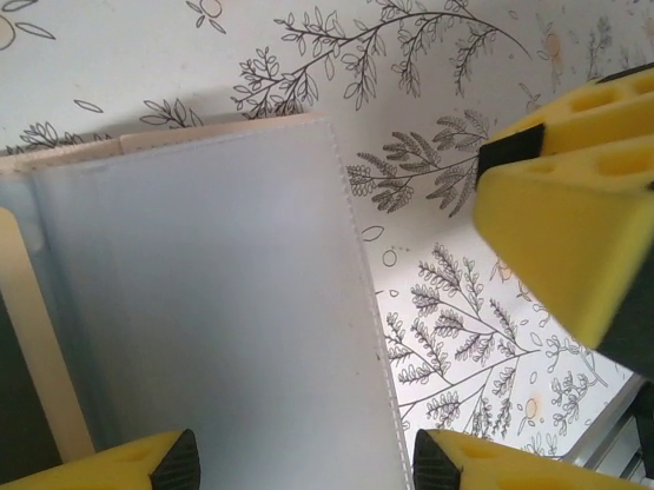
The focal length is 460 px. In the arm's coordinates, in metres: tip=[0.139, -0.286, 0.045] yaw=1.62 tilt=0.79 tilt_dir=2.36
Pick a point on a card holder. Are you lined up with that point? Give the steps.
Card holder: at (223, 331)
Spot straight below the gripper: (240, 424)
Gap right in the picture ~ -0.006 m
Gap up in the picture ~ 0.024 m
Picture right, in the arm's axes = (cos(yaw), sin(yaw)) = (cos(1.62), sin(1.62)) = (-0.049, 0.999)
Picture up, in the arm's axes = (-sin(yaw), cos(yaw)) = (-0.999, -0.049)
Move = gap right * picture right + gap up * picture up = -0.006 * (-0.049, 0.999) + 0.024 * (-0.999, -0.049) = (-0.024, -0.007) m
New position = tip + move = (0.139, -0.286) + (-0.024, -0.007) = (0.115, -0.293) m
Length of the move = sqrt((-0.024)**2 + (-0.007)**2) = 0.025 m
Lined up (within 0.02 m)? 0.025 >= 0.02, so no
